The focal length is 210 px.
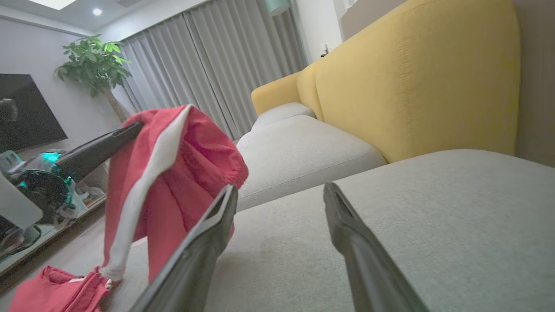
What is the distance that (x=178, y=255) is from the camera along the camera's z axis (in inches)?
2.77

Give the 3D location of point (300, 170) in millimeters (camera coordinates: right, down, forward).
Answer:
(68, -10, 642)

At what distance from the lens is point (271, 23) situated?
3.147 meters

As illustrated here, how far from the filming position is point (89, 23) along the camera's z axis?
285.2 centimetres

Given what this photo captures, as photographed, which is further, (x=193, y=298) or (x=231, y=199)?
(x=231, y=199)

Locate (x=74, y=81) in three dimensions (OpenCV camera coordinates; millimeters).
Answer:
(-2553, -1156, 2574)

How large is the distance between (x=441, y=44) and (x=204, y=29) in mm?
3605

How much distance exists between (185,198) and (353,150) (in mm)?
554

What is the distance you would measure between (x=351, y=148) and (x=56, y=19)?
13.046 ft

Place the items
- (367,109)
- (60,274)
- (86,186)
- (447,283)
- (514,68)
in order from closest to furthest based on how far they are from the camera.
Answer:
(447,283), (60,274), (514,68), (367,109), (86,186)

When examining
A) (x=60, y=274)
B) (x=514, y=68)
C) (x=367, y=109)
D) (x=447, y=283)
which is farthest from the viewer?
(x=367, y=109)

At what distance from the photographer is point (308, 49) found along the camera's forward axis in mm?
2905

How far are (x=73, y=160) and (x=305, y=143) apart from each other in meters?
0.678

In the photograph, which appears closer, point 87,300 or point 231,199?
point 231,199

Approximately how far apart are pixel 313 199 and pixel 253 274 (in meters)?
0.179

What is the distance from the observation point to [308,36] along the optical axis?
8.473 ft

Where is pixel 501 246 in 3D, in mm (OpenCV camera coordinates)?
(221, 73, 201)

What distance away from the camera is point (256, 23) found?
3145 mm

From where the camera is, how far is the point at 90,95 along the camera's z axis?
275.7 cm

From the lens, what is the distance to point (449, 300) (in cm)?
17.6

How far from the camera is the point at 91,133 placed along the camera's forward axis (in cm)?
261.9

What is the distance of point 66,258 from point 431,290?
2202 mm

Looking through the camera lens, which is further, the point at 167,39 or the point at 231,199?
the point at 167,39
